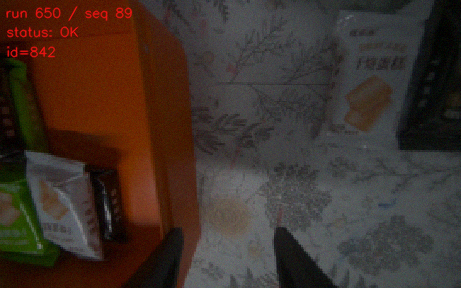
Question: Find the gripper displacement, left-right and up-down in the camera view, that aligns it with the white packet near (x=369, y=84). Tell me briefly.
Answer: It needs 8.9 cm to the right and 7.3 cm up.

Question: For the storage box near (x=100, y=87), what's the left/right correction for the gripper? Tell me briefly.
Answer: Estimate: 10.7 cm to the left.

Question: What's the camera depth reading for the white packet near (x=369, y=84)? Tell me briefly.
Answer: 10.3 cm, roughly.

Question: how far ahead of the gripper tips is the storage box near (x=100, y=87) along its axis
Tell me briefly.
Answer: 7.4 cm from the fingertips.

